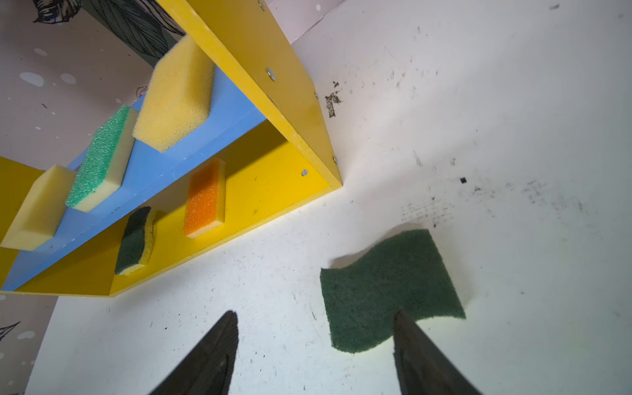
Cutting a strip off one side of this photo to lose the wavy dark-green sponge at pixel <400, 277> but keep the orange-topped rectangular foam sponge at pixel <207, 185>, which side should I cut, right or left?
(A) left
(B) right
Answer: B
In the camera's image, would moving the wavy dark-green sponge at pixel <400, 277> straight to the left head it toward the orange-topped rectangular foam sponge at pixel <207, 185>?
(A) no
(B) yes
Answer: B
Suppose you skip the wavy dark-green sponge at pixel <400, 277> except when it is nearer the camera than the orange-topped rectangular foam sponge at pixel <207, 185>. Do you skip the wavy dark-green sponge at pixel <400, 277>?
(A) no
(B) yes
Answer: A
